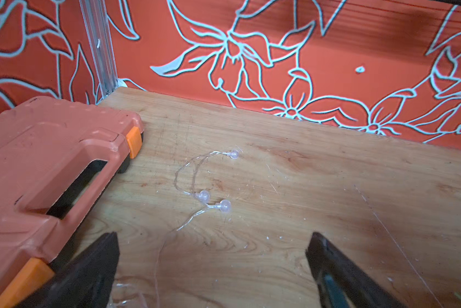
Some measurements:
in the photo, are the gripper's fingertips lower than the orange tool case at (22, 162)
yes
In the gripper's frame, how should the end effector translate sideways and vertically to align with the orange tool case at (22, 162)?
left by 22.0 centimeters; down by 3.2 centimeters
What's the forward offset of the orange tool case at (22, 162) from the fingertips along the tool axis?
approximately 11.5 centimeters
